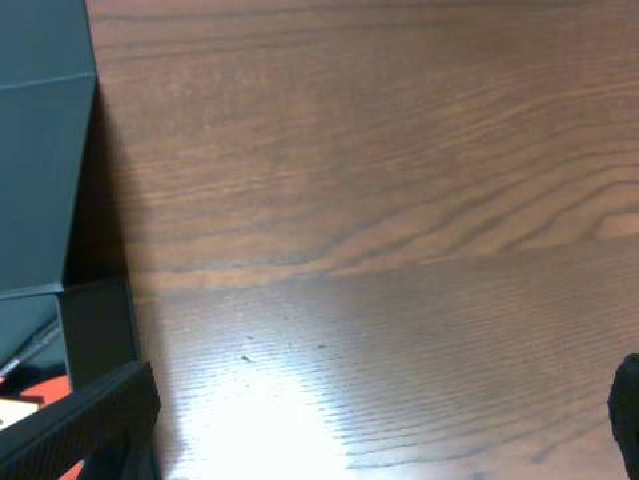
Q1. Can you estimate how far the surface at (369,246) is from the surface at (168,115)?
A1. 19.5 centimeters

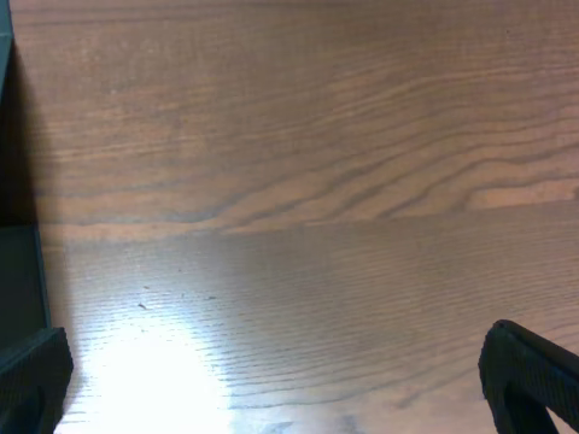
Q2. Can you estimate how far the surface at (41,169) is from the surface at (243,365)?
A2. 25.2 centimeters

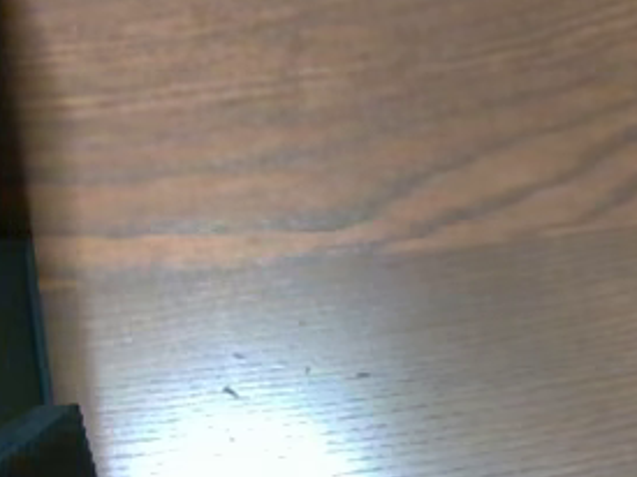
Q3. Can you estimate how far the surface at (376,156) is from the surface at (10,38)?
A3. 17.9 centimeters

